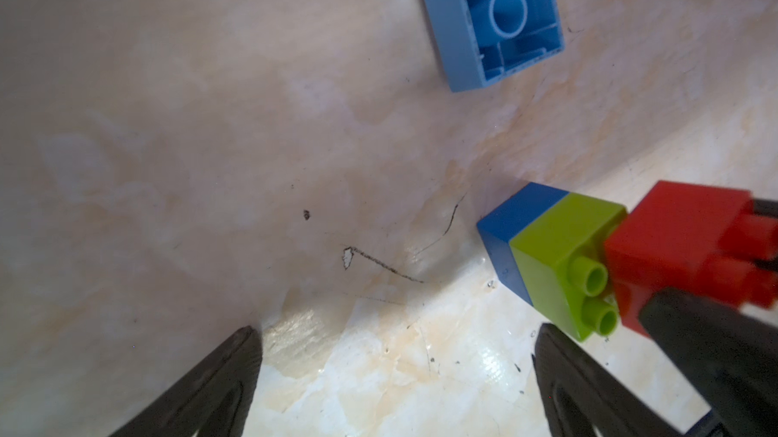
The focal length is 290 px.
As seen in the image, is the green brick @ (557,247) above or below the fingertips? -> above
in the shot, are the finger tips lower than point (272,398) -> no
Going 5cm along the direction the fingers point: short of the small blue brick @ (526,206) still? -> no
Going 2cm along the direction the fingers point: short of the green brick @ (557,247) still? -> no
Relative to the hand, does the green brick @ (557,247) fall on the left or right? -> right
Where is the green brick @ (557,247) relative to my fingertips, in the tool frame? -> right: 5.1cm / up: 3.0cm / forward: 0.9cm
